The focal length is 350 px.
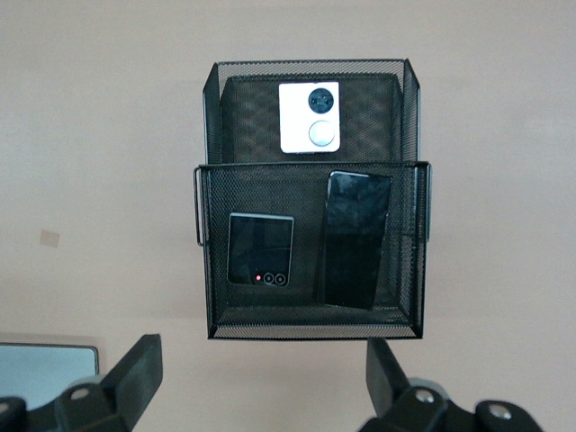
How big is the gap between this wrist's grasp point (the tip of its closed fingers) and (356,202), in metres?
0.269

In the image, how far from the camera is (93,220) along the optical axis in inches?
21.31

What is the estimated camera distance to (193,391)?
56.9cm

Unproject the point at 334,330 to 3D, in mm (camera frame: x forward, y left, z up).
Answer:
(410, -52, -134)

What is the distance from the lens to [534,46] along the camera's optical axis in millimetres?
496

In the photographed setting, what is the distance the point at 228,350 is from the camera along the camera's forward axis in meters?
0.560

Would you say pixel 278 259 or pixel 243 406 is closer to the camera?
pixel 278 259

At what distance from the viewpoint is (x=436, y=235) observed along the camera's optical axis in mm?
531

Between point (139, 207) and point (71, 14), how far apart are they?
29.7 centimetres

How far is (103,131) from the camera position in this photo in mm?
525

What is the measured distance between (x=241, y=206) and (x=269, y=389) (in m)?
0.301

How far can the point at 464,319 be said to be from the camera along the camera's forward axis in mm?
543

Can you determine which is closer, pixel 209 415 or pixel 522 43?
pixel 522 43

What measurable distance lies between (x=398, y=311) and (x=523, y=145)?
312 mm

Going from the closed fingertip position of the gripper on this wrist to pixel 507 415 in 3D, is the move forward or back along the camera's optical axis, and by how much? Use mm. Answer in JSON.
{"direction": "back", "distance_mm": 70}

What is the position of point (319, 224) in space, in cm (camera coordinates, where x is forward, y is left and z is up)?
(53.0, -4.4, -1.1)

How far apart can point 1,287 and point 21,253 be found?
2.67 inches

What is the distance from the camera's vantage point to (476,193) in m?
0.522

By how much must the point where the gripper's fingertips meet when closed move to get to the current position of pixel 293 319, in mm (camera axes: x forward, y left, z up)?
(275, -15, -68)

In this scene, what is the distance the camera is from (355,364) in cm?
55.6

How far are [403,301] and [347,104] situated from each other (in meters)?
0.288

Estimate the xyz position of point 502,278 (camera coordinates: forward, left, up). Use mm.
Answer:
(535, -329, -95)

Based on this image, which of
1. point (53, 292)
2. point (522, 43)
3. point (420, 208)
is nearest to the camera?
point (420, 208)

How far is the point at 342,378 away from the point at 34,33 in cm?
70.6

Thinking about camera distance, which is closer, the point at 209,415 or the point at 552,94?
the point at 552,94

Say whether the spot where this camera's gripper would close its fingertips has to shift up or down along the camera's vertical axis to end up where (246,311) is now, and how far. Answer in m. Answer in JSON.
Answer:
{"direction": "down", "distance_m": 0.065}

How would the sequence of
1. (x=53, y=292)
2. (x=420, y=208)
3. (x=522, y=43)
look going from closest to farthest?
(x=420, y=208), (x=522, y=43), (x=53, y=292)
